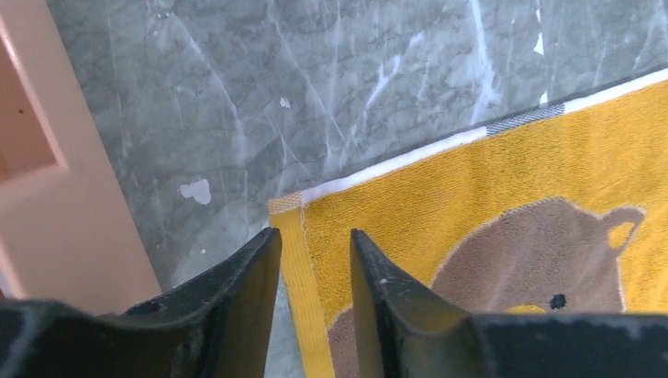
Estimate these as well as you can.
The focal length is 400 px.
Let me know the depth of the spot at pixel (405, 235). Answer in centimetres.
20.2 cm

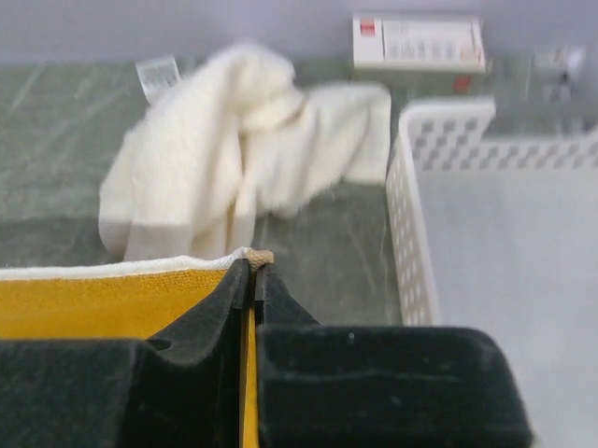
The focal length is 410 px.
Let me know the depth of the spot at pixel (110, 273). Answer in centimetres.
18.3 cm

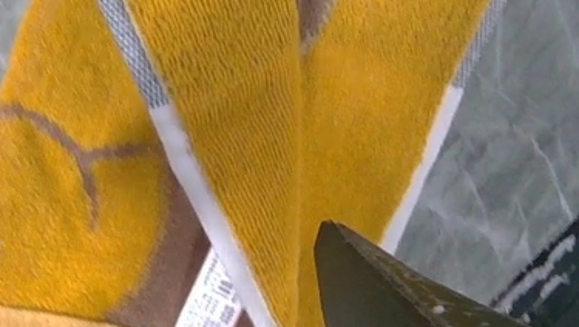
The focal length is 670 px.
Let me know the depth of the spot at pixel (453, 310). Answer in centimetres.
9.8 cm

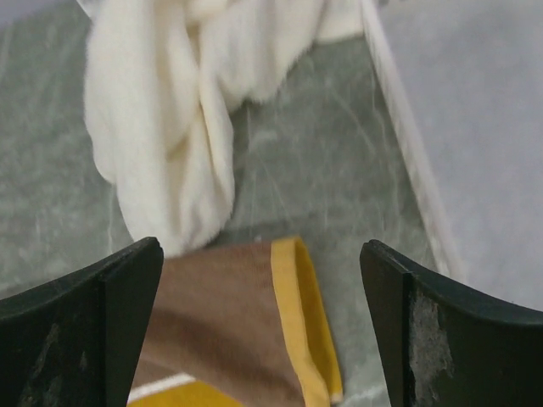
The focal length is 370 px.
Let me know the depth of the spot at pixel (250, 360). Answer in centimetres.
24.1 cm

